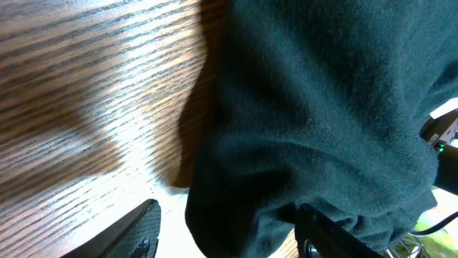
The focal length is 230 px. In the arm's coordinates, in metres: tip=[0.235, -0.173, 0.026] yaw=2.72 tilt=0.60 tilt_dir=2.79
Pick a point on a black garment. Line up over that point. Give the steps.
Black garment: at (338, 71)
Going straight down, the gripper lands at: (196, 177)
Gap right in the picture: about 0.052 m
Gap up in the picture: about 0.053 m
Picture right, in the arm's axes = (cos(yaw), sin(yaw)) = (cos(2.72), sin(2.72)) = (-0.912, 0.409)
Picture up, in the arm's axes = (-sin(yaw), cos(yaw)) = (-0.409, -0.912)
Move = gap right * picture right + gap up * picture up = 0.052 * (-0.912, 0.409) + 0.053 * (-0.409, -0.912) = (-0.069, -0.027) m
Goal = tip + move = (0.235, -0.173) + (-0.069, -0.027) = (0.166, -0.200) m
Distance to move = sqrt((-0.069)^2 + (-0.027)^2) = 0.074 m
Already lined up (within 0.02 m)? 0.074 >= 0.02, so no
